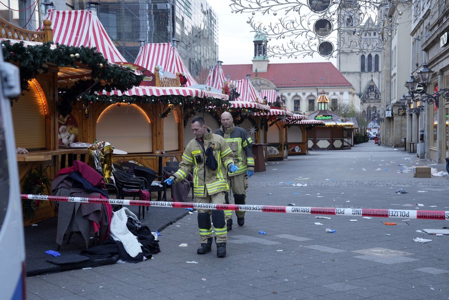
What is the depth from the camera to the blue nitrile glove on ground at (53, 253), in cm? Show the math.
Opposite edges: (46, 250), (60, 255)
Physical span parallel to the image plane ~ 18.9 cm
Span in the image = sqrt((60 - 46)**2 + (255 - 250)**2) = 15 px
Focal length ~ 500 px
Depth = focal length * physical span / span in the image = 500 * 18.9 / 15 = 630.0 cm
